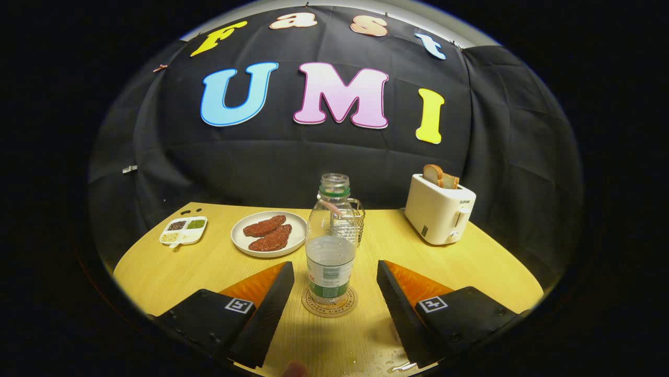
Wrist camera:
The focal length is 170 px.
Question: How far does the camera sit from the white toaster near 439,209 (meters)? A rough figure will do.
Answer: 0.36

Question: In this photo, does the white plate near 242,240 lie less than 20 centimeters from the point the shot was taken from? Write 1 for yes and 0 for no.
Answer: 0

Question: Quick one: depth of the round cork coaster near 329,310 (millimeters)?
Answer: 200

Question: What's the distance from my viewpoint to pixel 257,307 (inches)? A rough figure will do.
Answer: 3

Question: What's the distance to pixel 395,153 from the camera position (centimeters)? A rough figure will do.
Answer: 64

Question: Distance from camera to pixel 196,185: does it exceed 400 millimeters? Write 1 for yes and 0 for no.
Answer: 1

